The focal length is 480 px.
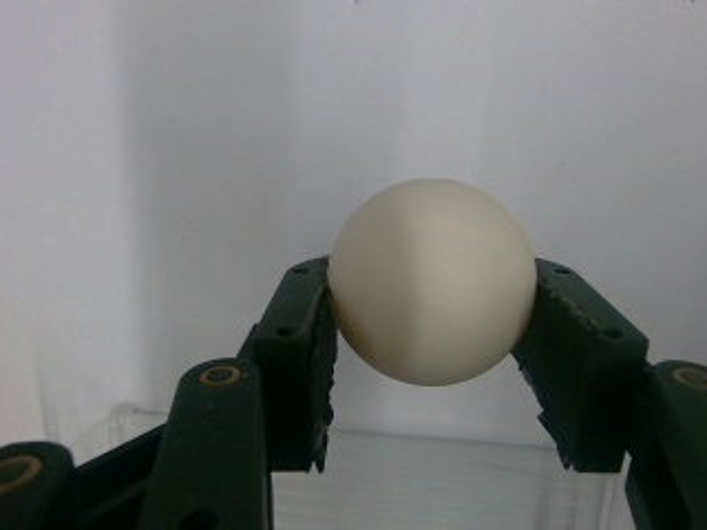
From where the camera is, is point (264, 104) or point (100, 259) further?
point (100, 259)

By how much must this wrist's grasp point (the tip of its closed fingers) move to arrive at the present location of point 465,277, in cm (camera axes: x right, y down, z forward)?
(-0.1, -0.5, -4.3)

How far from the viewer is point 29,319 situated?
0.823 feet

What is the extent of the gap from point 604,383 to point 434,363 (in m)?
0.023

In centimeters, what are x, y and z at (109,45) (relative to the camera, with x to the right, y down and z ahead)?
(-10.3, -9.3, 20.8)

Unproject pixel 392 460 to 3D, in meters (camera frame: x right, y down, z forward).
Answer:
(0.019, 0.096, 0.235)

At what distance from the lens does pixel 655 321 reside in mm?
196

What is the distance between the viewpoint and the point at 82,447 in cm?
26.6

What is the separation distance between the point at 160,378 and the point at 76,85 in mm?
142

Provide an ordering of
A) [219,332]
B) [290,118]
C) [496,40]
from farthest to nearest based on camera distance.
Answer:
[219,332], [290,118], [496,40]

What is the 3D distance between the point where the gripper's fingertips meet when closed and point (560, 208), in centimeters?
10.9

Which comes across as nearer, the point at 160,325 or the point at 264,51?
the point at 264,51

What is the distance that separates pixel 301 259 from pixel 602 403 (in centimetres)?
16.8

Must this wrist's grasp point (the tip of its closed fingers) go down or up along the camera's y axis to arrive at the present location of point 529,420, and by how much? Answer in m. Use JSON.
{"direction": "down", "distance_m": 0.066}

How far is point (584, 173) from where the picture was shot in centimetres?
18.6

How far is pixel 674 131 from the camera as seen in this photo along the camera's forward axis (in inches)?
6.95

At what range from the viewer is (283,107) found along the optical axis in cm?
20.1

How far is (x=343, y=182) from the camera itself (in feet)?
0.672

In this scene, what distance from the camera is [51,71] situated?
0.705 ft

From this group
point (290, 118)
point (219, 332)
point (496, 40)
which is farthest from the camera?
point (219, 332)

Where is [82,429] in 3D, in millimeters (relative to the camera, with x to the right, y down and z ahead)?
(-144, 88, 264)

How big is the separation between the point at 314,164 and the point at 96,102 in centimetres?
10.1

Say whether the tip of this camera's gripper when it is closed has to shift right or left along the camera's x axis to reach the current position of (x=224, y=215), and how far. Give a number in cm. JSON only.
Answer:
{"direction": "left", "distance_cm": 7.5}

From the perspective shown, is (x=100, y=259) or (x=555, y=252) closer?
(x=555, y=252)

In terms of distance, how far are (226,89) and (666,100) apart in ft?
0.575

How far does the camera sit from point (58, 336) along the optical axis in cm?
25.1

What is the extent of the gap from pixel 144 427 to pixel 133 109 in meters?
0.159
